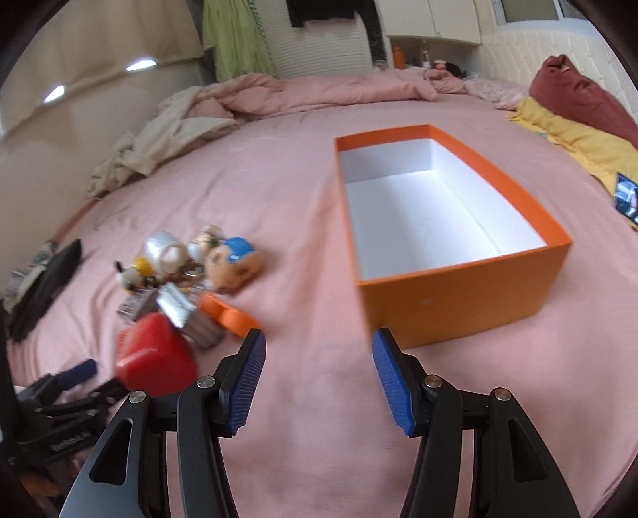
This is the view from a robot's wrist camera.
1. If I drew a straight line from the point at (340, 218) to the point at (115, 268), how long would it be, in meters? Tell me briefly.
Measured point to point, the point at (340, 218) and the point at (115, 268) are 0.345 m apart.
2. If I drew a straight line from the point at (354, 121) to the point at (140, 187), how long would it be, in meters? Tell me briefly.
Measured point to point, the point at (354, 121) and the point at (140, 187) are 0.701 m apart.
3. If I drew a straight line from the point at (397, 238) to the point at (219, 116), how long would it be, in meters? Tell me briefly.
Measured point to point, the point at (397, 238) and the point at (219, 116) are 1.071 m apart.
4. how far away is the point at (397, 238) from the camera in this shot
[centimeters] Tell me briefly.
The point at (397, 238) appears at a camera distance of 21.4 cm.
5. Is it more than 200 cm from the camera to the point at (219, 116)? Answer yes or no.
No.
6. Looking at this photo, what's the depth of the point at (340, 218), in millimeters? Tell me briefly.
In camera coordinates, the point at (340, 218) has a depth of 257 mm.
